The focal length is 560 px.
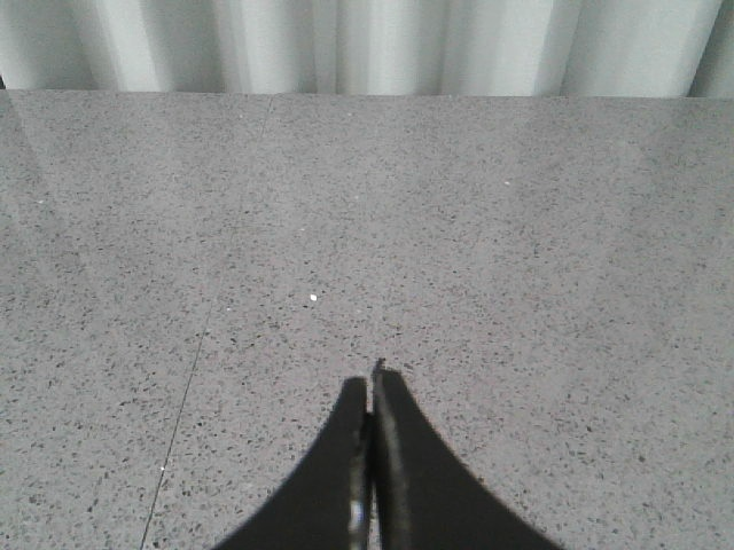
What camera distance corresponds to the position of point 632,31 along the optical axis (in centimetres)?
57.8

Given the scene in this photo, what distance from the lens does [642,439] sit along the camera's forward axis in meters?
0.294

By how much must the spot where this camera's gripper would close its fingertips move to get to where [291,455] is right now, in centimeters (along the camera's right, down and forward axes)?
(-3.9, 6.5, 16.7)

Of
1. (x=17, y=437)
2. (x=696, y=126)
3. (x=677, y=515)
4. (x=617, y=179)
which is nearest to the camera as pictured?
(x=677, y=515)

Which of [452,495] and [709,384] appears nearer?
[452,495]

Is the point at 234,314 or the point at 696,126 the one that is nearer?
the point at 234,314

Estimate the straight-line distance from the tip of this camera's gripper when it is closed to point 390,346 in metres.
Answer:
0.222

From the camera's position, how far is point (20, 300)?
0.362 meters

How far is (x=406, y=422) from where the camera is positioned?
0.091 metres

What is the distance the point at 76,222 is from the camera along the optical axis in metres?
0.424

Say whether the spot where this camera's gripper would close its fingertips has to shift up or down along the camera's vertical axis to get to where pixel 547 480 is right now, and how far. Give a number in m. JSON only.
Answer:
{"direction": "down", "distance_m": 0.074}

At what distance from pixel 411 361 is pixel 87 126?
0.401 m

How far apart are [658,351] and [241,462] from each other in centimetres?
24.7

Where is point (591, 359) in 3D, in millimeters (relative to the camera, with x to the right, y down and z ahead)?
(133, 57, 333)

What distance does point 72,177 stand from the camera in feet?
1.547

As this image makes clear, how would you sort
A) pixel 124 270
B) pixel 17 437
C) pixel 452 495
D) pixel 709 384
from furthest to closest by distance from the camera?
1. pixel 124 270
2. pixel 709 384
3. pixel 17 437
4. pixel 452 495

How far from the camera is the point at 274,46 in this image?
22.58 inches

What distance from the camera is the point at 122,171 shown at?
47.9cm

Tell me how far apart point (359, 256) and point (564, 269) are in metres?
0.143

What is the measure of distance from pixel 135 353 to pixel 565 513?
244 mm

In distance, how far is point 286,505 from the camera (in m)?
0.070

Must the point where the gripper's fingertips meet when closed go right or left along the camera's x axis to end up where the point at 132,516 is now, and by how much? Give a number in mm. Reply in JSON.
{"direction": "left", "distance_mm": 108}

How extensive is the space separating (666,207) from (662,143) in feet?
0.363

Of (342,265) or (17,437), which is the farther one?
(342,265)

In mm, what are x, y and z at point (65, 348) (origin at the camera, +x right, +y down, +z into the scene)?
(-174, 51, 332)

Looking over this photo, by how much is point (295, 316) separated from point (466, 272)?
122 millimetres

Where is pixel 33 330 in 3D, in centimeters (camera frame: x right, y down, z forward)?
(-19.8, 4.1, 34.3)
